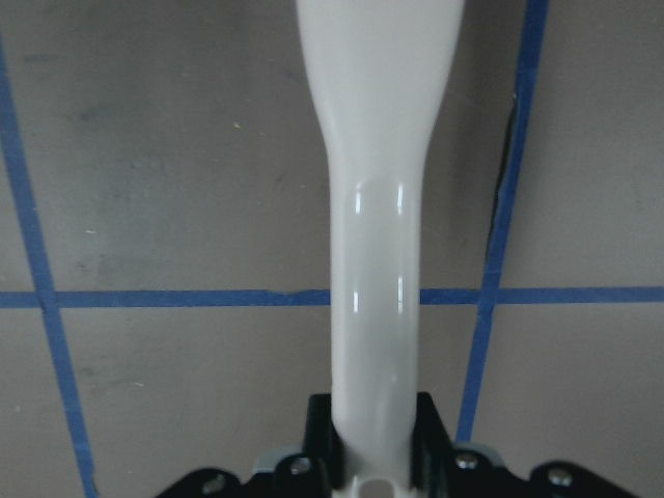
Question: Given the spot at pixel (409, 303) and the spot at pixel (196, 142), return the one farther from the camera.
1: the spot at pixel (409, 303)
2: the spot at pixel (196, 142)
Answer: 2

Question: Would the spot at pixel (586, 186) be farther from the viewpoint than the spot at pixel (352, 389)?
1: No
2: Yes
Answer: 2

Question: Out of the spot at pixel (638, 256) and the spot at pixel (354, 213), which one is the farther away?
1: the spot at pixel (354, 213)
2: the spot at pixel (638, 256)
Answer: 2

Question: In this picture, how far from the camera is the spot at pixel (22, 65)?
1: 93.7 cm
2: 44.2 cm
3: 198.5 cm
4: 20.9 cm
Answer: 4

